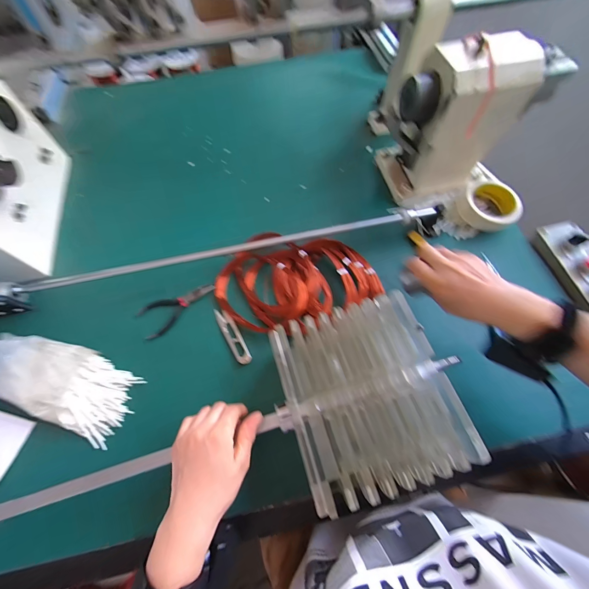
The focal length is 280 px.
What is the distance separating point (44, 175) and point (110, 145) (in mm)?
236

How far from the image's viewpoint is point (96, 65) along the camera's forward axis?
1.760 m

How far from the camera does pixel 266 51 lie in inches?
66.19

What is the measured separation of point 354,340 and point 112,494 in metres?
0.459

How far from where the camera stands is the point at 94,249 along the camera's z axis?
0.741 meters

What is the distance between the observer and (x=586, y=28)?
2.079 ft

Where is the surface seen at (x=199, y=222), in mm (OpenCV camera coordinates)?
(-285, -216, 841)

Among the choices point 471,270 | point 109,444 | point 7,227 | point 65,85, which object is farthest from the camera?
point 65,85

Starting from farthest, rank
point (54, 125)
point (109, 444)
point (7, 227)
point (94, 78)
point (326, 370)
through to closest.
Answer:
point (94, 78) > point (54, 125) > point (7, 227) > point (109, 444) > point (326, 370)

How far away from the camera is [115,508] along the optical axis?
17.28 inches

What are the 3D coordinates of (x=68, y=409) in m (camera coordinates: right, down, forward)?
(-0.312, 0.158, 0.389)

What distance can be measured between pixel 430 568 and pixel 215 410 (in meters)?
0.243

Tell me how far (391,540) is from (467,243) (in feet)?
1.569

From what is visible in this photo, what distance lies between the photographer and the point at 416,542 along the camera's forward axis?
247 millimetres

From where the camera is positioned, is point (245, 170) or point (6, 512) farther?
point (245, 170)

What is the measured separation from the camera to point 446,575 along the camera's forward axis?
8.68 inches

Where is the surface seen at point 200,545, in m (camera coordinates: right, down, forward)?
(-0.085, 0.227, 0.255)

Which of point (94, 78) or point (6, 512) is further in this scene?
point (94, 78)

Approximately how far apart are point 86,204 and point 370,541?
2.902 feet

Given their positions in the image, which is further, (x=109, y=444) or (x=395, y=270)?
(x=395, y=270)

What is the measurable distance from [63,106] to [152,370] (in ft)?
2.569

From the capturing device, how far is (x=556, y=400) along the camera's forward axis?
349 mm

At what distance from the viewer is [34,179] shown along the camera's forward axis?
1.706 feet
